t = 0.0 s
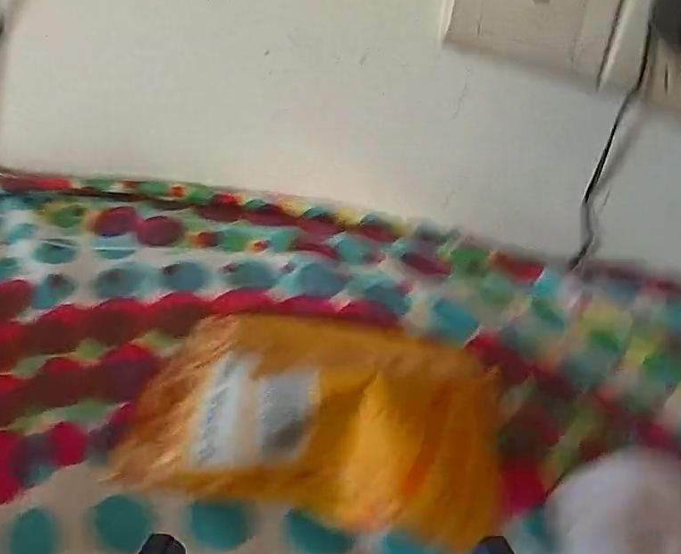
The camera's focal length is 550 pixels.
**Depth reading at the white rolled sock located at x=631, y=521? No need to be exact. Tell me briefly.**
It's 14 cm away.

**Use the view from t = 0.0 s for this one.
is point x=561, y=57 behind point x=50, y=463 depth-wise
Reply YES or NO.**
YES

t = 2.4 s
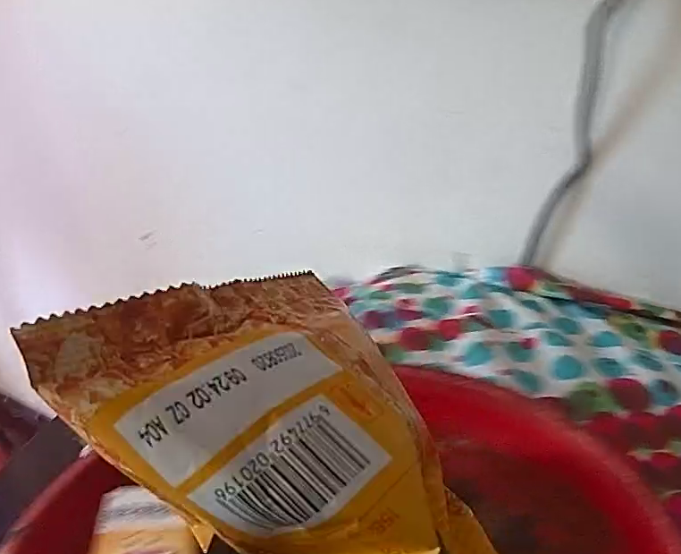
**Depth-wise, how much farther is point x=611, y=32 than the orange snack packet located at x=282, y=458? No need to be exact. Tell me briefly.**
That's about 23 cm.

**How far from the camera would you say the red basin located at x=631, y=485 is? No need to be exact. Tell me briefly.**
I'd say 21 cm.

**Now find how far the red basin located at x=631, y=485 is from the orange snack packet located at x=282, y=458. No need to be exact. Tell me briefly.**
Roughly 20 cm.

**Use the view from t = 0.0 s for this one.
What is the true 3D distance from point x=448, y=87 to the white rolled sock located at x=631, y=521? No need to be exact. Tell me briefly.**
About 22 cm, straight-line.

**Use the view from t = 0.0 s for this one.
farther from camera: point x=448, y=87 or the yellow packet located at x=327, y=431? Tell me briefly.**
That's point x=448, y=87.

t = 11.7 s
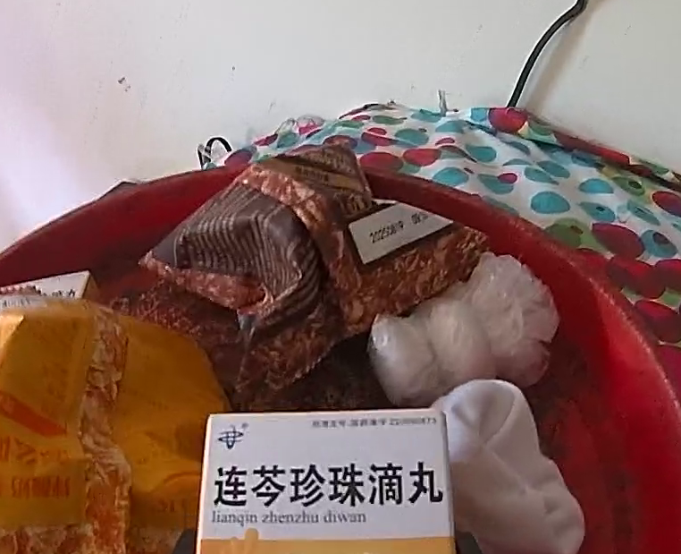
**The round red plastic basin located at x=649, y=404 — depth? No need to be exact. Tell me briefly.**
About 17 cm from the camera.

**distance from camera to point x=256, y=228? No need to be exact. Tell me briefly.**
It's about 19 cm away.

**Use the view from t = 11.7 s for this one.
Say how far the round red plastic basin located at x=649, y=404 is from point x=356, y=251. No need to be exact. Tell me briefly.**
Just about 12 cm.

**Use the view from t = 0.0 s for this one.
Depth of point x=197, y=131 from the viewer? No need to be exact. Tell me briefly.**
Roughly 31 cm.

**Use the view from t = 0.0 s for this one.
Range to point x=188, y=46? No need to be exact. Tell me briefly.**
That's 27 cm.

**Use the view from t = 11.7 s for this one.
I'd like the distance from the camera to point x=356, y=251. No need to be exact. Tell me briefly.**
It's about 19 cm away.

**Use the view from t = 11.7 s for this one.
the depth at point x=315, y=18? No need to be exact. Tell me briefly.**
It's about 44 cm away.

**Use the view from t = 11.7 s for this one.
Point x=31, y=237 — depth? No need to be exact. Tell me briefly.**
The depth is 24 cm.

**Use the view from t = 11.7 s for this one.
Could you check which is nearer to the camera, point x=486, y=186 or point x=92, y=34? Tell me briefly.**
The nearer one is point x=486, y=186.

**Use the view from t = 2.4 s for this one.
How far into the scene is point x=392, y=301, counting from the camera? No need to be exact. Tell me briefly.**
Close to 44 cm.

